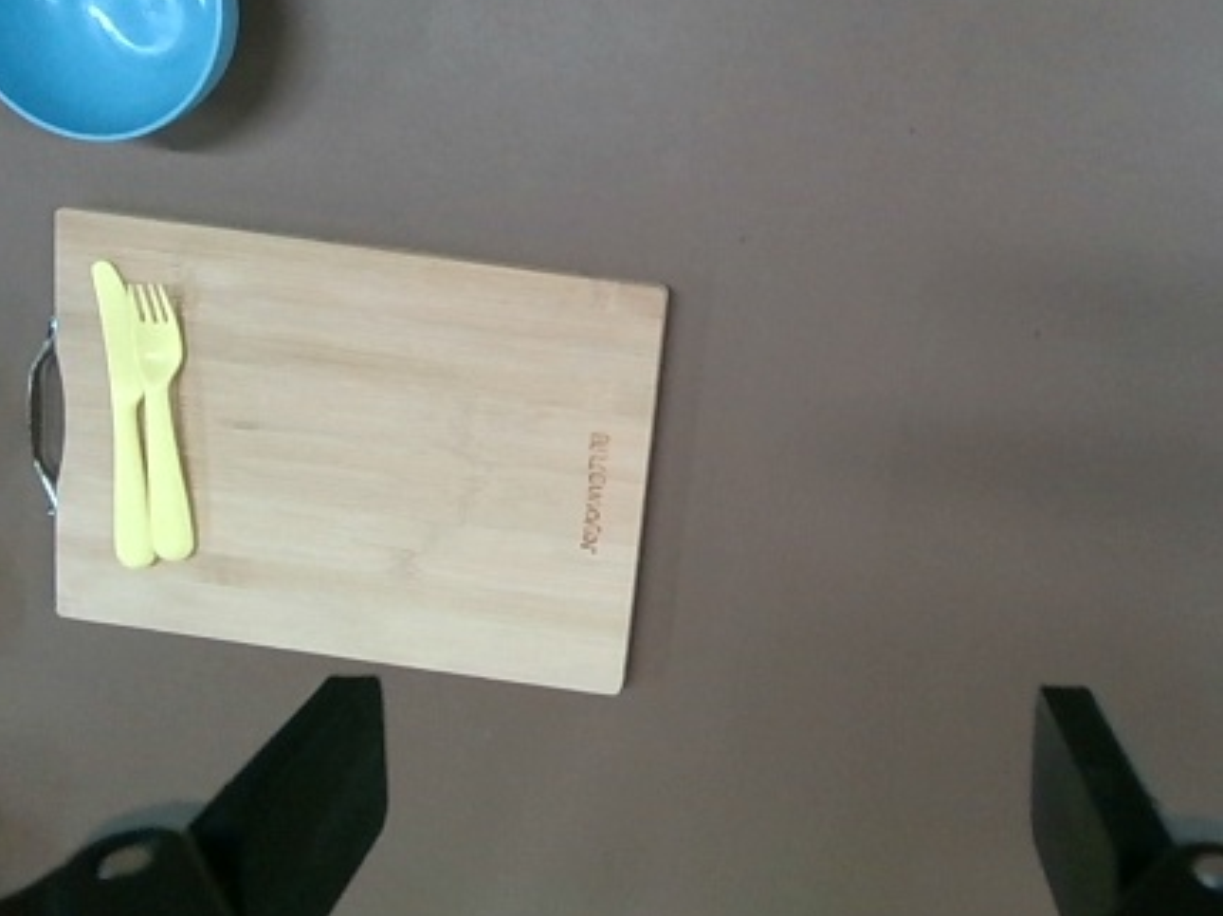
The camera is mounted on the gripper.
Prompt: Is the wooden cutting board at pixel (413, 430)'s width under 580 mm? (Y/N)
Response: Y

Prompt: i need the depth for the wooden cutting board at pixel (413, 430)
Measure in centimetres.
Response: 60.4 cm

